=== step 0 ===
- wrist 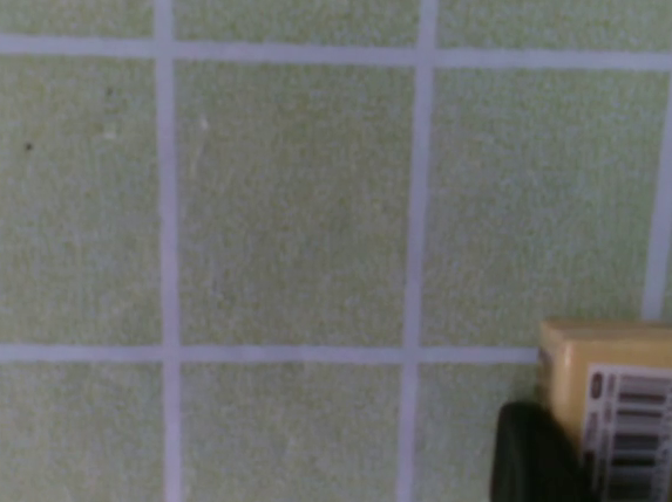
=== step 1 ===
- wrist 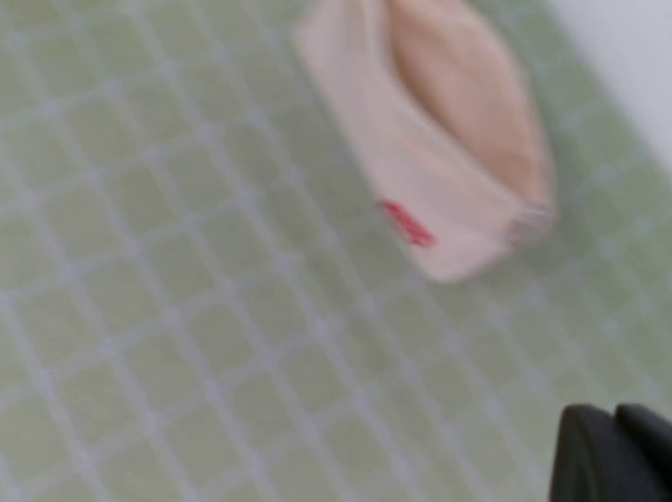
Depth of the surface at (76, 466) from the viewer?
379 mm.
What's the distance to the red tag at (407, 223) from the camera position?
462 mm.
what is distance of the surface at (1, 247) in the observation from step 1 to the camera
396 mm.
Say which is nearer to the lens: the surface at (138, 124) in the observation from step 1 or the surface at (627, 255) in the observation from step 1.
The surface at (138, 124) in the observation from step 1.
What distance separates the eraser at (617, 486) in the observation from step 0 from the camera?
114 mm.
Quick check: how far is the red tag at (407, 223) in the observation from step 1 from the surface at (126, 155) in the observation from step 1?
183 mm.
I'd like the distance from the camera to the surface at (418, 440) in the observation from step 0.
122 mm.
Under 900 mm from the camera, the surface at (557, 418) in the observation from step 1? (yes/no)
Yes.
